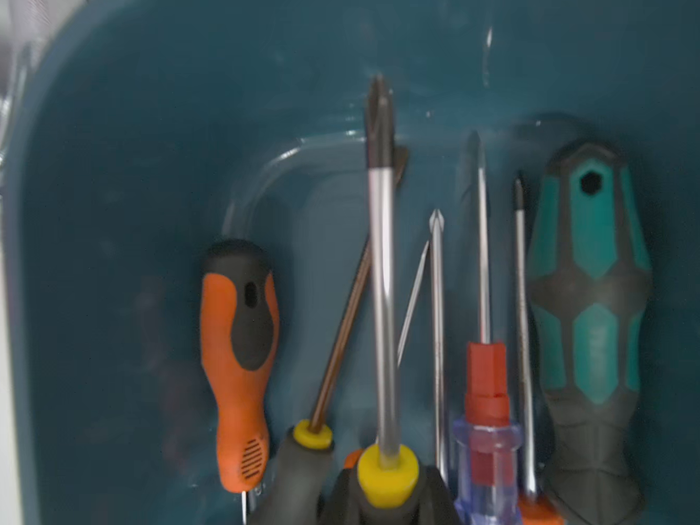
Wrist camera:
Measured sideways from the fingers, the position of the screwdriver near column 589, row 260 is six centimetres right.
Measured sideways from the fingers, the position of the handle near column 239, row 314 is four centimetres left.
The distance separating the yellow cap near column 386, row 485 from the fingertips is two centimetres.
